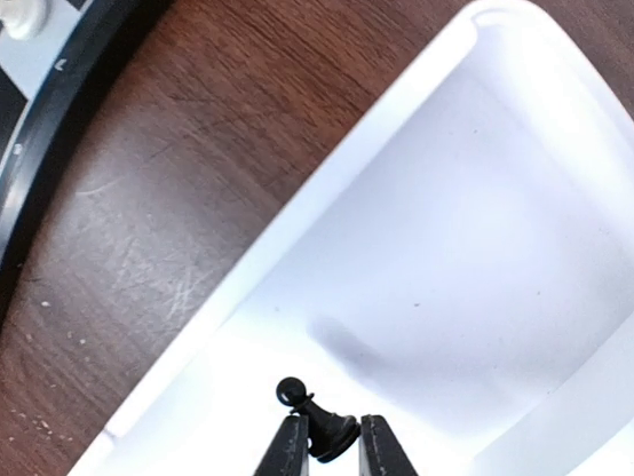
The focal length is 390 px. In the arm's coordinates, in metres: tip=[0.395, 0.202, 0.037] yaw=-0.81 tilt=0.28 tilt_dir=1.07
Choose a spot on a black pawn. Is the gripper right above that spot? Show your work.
Black pawn: at (334, 434)
Spot straight below the gripper: (334, 433)
Gap right in the picture ≈ 0.001 m
Gap up in the picture ≈ 0.004 m
Picture right, in the arm's axes = (cos(yaw), sin(yaw)) = (cos(-0.81), sin(-0.81)) = (0.689, -0.724)
Picture up, in the arm's axes = (-sin(yaw), cos(yaw)) = (0.724, 0.689)
Move = gap right · picture right + gap up · picture up = 0.001 · (0.689, -0.724) + 0.004 · (0.724, 0.689) = (0.004, 0.002) m
New position = tip + move = (0.395, 0.202) + (0.004, 0.002) = (0.399, 0.204) m
Length of the move = √(0.004² + 0.002²) = 0.004 m
Lined up (within 0.02 m)? 0.004 < 0.02, so yes
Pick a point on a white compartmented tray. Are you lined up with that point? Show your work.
White compartmented tray: at (472, 280)
Spot straight below the gripper: (334, 433)
Gap right in the picture ≈ 0.037 m
Gap up in the picture ≈ 0.036 m
Picture right, in the arm's axes = (cos(yaw), sin(yaw)) = (cos(-0.81), sin(-0.81)) = (0.689, -0.724)
Picture up, in the arm's axes = (-sin(yaw), cos(yaw)) = (0.724, 0.689)
Move = gap right · picture right + gap up · picture up = 0.037 · (0.689, -0.724) + 0.036 · (0.724, 0.689) = (0.052, -0.002) m
New position = tip + move = (0.395, 0.202) + (0.052, -0.002) = (0.447, 0.200) m
Length of the move = √(0.052² + (-0.002)²) = 0.052 m
Lined up (within 0.02 m)? 0.052 ≥ 0.02, so no
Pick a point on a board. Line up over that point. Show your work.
Board: at (29, 94)
Spot straight below the gripper: (334, 433)
Gap right in the picture ≈ -0.094 m
Gap up in the picture ≈ 0.096 m
Picture right, in the arm's axes = (cos(yaw), sin(yaw)) = (cos(-0.81), sin(-0.81)) = (0.689, -0.724)
Picture up, in the arm's axes = (-sin(yaw), cos(yaw)) = (0.724, 0.689)
Move = gap right · picture right + gap up · picture up = -0.094 · (0.689, -0.724) + 0.096 · (0.724, 0.689) = (0.005, 0.134) m
New position = tip + move = (0.395, 0.202) + (0.005, 0.134) = (0.400, 0.336) m
Length of the move = √(0.005² + 0.134²) = 0.134 m
Lined up before the move (within 0.02 m)? 0.134 ≥ 0.02, so no
